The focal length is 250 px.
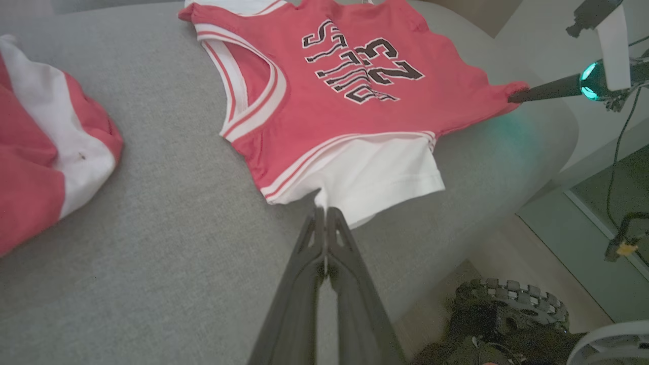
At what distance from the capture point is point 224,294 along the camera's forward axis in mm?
175

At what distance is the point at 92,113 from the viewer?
0.597ft

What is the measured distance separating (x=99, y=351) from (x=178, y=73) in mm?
245

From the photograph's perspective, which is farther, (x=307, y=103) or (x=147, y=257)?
(x=307, y=103)

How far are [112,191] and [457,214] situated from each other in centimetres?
32.3

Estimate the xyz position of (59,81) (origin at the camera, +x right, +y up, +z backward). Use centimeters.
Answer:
(-21.5, 9.0, -18.8)

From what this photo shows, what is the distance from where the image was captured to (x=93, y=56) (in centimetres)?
24.0

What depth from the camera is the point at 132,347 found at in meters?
0.147

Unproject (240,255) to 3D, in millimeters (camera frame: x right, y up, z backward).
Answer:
(-63, -48, -187)

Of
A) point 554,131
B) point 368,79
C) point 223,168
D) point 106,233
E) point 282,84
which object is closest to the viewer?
point 106,233

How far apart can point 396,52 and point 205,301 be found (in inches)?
14.97

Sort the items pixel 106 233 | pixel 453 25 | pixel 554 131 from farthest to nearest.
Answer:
pixel 453 25, pixel 554 131, pixel 106 233

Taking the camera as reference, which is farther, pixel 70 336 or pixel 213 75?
pixel 213 75

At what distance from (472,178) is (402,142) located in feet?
0.588

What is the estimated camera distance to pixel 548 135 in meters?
0.416

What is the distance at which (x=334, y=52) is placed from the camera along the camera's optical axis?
307mm

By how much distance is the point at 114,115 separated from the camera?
0.208 metres

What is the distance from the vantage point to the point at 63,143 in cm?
17.2

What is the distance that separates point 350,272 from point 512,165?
0.385 metres

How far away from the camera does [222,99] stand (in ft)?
0.806

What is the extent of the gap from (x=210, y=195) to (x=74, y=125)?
0.359 feet

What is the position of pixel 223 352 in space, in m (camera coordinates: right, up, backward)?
(-0.068, -0.107, -0.163)

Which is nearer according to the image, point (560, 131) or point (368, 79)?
point (368, 79)
